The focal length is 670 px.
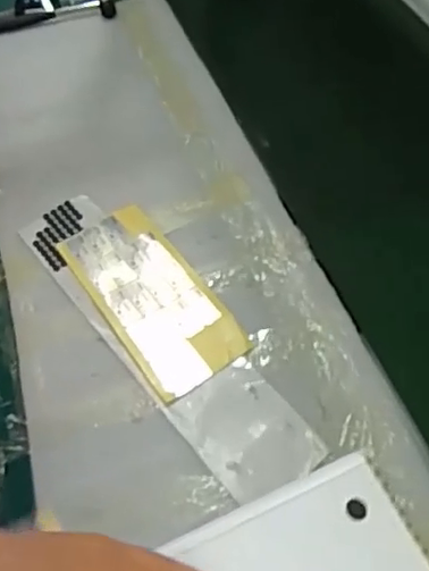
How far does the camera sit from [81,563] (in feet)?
0.995

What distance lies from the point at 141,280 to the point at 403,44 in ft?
2.173

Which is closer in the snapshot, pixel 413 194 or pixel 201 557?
pixel 201 557

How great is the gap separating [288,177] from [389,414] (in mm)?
552

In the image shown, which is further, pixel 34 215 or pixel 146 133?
pixel 146 133

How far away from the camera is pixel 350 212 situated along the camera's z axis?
3.650 feet

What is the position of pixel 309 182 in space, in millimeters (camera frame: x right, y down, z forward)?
(166, -182, 1169)

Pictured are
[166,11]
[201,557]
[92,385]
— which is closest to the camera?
[201,557]

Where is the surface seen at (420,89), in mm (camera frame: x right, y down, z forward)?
(344, -327, 1097)

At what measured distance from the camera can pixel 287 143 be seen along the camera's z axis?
1.206 metres

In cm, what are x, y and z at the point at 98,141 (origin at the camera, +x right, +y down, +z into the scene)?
(-18.2, -22.6, 103.2)

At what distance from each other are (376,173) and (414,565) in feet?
2.792

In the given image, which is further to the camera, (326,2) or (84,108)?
(326,2)

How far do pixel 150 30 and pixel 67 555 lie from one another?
3.400 ft

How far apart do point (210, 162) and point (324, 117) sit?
340 millimetres

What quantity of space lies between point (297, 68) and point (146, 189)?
46.6cm

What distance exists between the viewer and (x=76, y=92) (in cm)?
111.0

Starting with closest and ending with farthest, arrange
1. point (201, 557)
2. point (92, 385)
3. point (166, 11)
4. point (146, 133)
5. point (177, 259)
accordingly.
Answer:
point (201, 557) → point (92, 385) → point (177, 259) → point (146, 133) → point (166, 11)

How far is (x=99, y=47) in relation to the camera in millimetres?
1163

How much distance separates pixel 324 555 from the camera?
1.121 feet

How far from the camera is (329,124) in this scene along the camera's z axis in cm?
118.1

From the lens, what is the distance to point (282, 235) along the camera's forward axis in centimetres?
86.0

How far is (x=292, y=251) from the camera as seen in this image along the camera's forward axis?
2.776 feet
